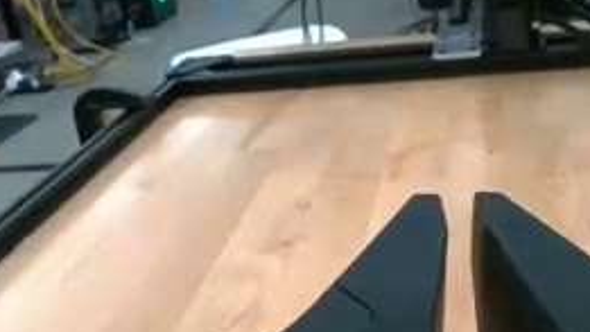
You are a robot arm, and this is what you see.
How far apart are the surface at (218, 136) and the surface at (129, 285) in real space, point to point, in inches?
9.3 inches
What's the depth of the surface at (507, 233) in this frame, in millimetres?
88 millimetres
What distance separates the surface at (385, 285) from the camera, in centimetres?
7.6 centimetres
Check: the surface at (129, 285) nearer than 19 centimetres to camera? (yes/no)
no
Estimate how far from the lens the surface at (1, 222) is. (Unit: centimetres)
55.4 centimetres
